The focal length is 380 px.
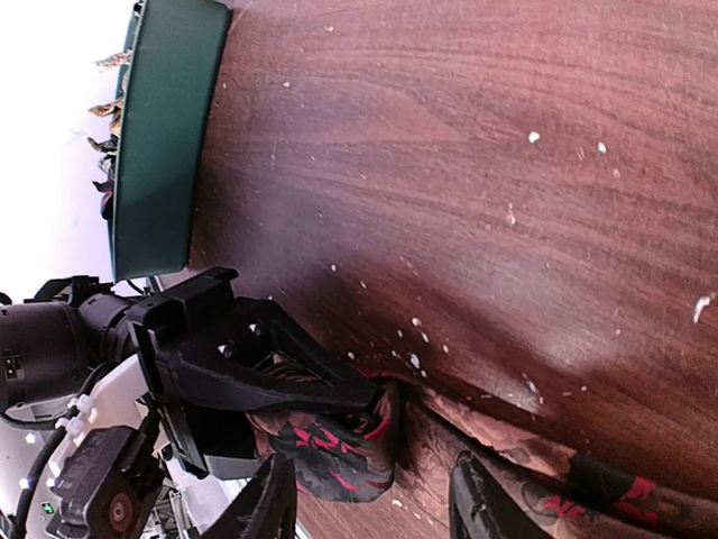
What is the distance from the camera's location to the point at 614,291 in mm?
86

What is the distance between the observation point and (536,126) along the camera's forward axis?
0.328 feet

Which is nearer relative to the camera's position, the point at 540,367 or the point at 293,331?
the point at 540,367

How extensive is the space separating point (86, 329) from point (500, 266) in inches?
8.63

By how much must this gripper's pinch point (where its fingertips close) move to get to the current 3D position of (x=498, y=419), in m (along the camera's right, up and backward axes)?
(0.043, 0.004, -0.023)

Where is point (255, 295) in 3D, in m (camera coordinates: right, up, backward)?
(-0.075, -0.019, -0.253)

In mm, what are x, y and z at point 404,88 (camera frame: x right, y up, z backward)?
(16, 71, -139)

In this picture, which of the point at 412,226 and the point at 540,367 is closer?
the point at 540,367

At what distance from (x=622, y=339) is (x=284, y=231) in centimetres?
17.9

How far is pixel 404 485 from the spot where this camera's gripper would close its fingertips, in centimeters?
7.6

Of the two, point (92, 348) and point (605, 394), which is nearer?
point (605, 394)

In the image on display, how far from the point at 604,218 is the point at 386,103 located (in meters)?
0.097

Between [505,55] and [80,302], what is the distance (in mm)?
277

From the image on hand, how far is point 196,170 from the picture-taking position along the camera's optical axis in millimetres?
341

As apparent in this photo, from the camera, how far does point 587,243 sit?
92mm

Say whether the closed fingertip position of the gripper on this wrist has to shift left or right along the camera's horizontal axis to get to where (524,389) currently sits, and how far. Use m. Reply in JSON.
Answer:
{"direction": "right", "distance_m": 0.048}

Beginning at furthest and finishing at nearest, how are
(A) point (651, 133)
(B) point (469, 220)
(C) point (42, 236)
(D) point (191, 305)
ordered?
1. (C) point (42, 236)
2. (D) point (191, 305)
3. (B) point (469, 220)
4. (A) point (651, 133)

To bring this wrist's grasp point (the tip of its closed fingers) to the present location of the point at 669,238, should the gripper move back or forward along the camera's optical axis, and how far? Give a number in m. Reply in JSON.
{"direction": "back", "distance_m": 0.018}

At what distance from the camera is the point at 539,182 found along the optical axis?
0.102 m

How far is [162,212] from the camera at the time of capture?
336 millimetres

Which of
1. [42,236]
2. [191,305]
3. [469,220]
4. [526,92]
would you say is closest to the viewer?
[526,92]

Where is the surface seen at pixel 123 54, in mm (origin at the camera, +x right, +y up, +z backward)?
(-287, 254, -342)

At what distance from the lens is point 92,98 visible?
51.2 cm

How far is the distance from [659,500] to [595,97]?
0.115m

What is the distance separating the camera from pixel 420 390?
14.3cm

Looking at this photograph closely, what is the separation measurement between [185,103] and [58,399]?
0.264 metres

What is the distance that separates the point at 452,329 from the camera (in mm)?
130
